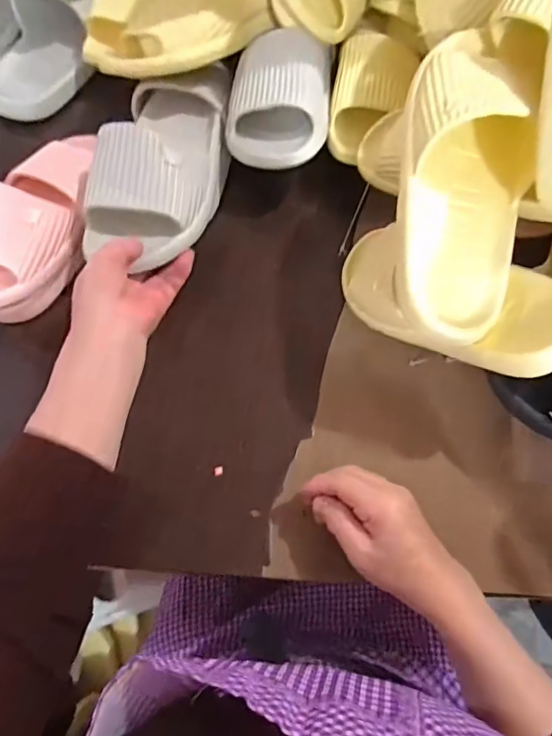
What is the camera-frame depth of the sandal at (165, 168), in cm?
52.0
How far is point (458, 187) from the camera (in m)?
0.34
